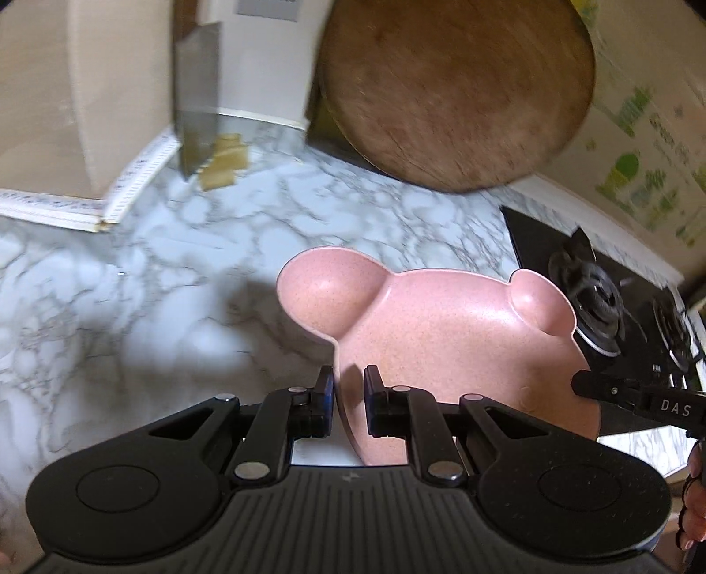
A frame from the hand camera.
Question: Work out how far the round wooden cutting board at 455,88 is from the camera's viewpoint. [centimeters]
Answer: 34.1 cm

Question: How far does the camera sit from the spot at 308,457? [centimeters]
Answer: 22.8 cm

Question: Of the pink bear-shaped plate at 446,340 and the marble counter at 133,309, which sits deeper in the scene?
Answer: the marble counter

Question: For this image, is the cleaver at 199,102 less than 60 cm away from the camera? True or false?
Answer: true

